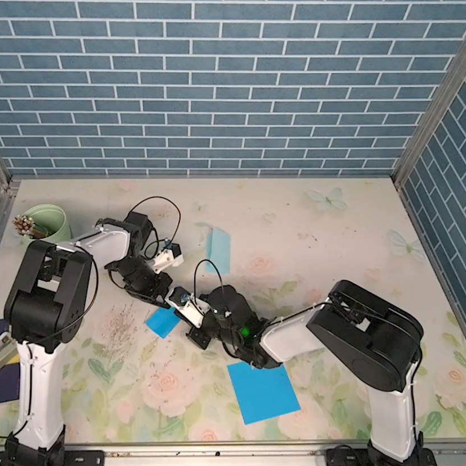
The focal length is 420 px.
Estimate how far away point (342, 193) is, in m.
1.204
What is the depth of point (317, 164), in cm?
124.2
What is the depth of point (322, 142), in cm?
117.6
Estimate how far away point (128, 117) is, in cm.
110.2
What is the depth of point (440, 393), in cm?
85.2
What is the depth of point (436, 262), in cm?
110.5
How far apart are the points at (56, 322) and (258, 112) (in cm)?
76.8
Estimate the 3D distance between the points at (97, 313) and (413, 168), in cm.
97.5
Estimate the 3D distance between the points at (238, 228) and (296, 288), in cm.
21.7
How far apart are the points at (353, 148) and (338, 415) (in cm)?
72.1
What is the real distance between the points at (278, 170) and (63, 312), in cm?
87.2
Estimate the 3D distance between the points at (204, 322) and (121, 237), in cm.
25.9
